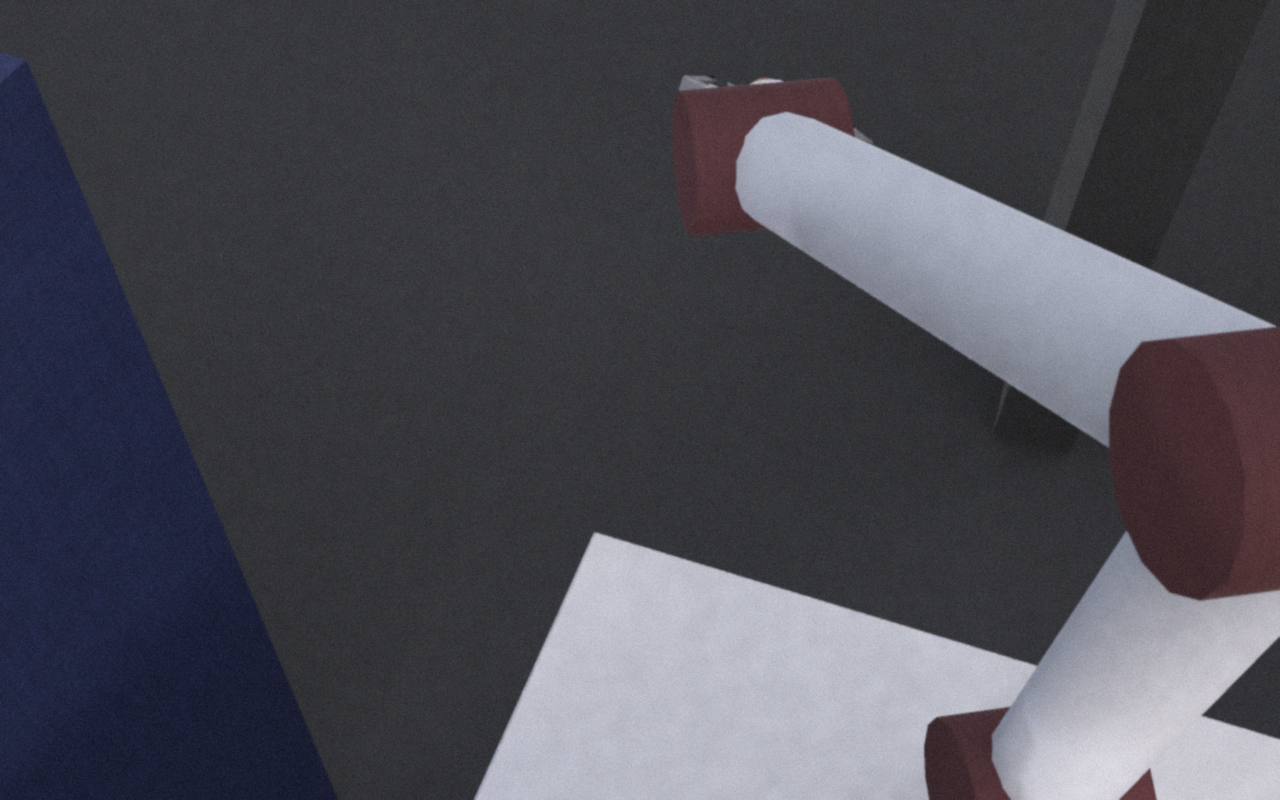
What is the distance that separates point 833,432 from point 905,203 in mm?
1456

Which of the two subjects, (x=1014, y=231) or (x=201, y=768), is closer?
(x=1014, y=231)

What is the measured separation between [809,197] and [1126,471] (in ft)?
0.687

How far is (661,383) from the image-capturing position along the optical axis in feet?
6.499

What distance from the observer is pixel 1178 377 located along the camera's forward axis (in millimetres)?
333

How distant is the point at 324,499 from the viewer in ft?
6.029

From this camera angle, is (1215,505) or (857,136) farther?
(857,136)

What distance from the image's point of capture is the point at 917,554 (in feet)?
5.870

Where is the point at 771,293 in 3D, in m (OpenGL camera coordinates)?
(0.213, 0.172, -2.105)

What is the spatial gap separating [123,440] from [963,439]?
1.305 meters

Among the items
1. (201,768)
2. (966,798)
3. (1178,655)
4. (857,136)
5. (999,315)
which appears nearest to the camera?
(1178,655)

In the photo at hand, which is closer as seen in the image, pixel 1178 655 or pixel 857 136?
pixel 1178 655

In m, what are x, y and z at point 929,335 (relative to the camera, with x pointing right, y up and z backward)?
(0.456, 0.102, -2.050)

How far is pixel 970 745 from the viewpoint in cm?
54.0

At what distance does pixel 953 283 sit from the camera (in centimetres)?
44.5

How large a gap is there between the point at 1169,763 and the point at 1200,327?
0.505 metres

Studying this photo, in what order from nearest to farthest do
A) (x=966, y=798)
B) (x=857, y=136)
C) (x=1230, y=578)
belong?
(x=1230, y=578) → (x=966, y=798) → (x=857, y=136)

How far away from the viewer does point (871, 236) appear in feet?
1.614

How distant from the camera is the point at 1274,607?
0.363 metres

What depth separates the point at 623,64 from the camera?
8.168ft

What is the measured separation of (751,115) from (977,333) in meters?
0.206

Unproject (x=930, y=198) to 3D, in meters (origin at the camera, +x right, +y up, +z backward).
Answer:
(0.107, 0.074, -0.478)

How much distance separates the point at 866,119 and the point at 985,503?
86.2 centimetres
